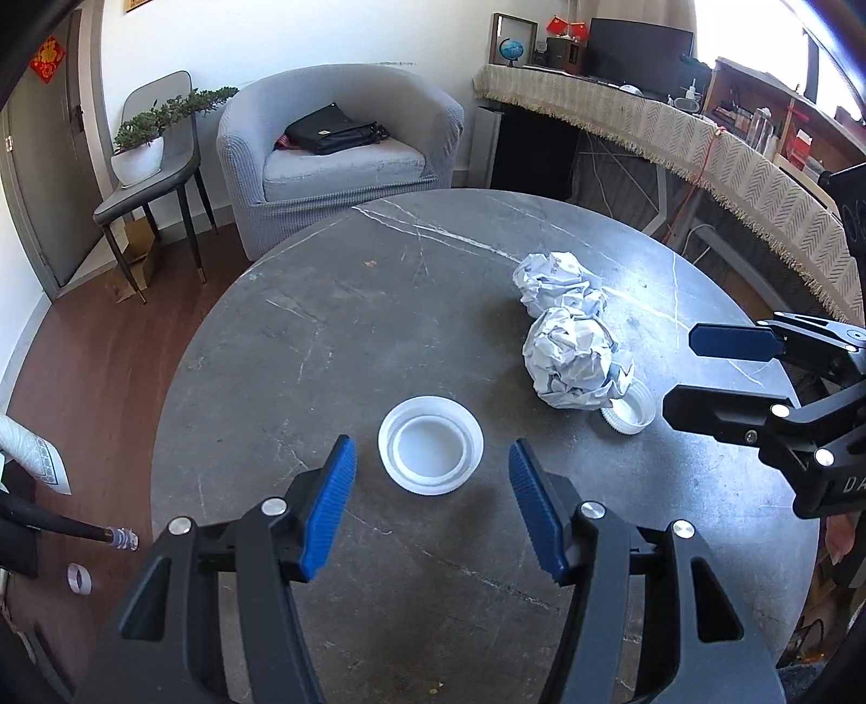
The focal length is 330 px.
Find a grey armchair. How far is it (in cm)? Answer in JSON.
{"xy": [335, 157], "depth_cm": 82.8}
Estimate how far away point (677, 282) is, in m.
0.242
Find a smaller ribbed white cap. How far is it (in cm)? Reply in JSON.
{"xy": [630, 414], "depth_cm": 14.6}
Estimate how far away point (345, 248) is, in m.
0.225
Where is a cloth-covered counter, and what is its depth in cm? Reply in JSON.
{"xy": [676, 141], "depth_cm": 52.6}
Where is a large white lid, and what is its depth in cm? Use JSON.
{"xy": [431, 452], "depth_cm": 12.8}
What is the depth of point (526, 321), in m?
0.187
